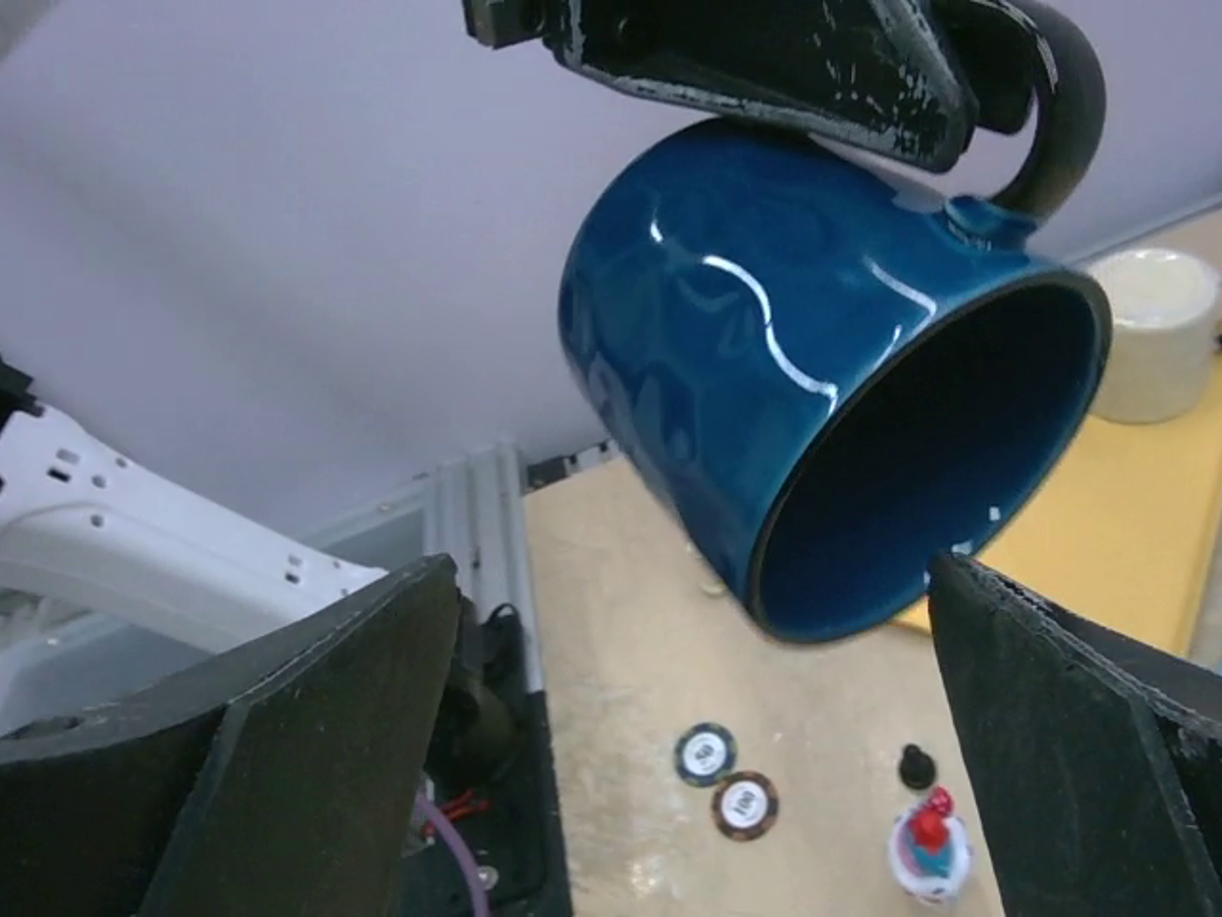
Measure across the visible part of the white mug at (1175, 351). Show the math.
Physical span: about 10.6 cm
Edges: (1174, 252), (1176, 414)
Span in pixels = sqrt((1176 - 1174)^2 + (414 - 252)^2) = 162 px
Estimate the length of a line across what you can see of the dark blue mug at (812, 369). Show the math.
Physical span: about 9.4 cm
Edges: (605, 423), (1102, 294)
Span in pixels = sqrt((1102 - 605)^2 + (423 - 294)^2) = 513 px
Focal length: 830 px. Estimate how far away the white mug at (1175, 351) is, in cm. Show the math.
Distance from the camera = focal length * physical span / span in pixels = 830 * 10.6 / 162 = 54.3 cm
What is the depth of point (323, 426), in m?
0.696
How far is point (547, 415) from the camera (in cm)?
74.0
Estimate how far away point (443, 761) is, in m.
0.499
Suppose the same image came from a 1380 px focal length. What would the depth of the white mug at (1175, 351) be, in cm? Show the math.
Distance from the camera = focal length * physical span / span in pixels = 1380 * 10.6 / 162 = 90.3 cm
